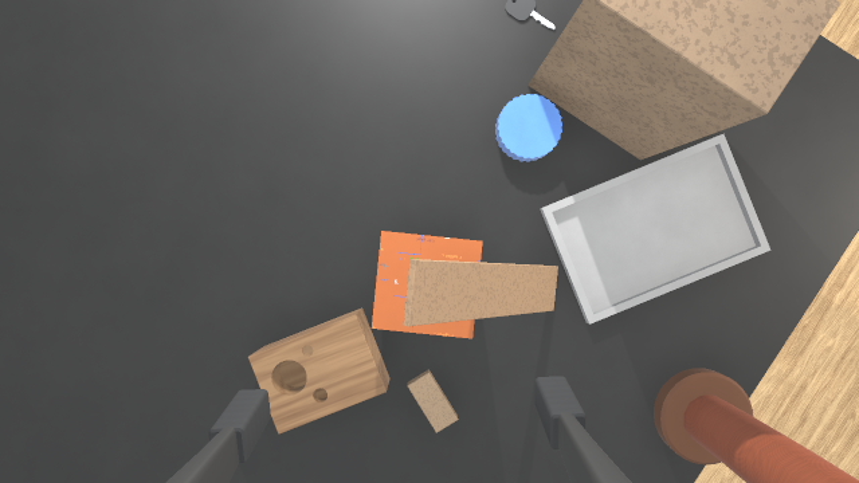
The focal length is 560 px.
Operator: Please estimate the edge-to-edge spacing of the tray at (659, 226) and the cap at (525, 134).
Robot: 4.6 cm
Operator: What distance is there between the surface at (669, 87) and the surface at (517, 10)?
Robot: 21.7 cm
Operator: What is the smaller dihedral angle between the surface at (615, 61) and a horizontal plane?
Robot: 90 deg
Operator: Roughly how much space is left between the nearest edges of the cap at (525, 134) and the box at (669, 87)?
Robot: 0.8 cm
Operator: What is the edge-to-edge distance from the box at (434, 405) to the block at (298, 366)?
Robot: 1.8 cm
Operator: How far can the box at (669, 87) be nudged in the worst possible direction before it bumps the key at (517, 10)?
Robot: 0.8 cm
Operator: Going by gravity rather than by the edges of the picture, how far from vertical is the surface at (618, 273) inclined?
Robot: 90 deg
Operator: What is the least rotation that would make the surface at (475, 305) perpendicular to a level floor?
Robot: 36 deg
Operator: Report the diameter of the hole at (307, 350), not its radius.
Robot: 1.0 cm
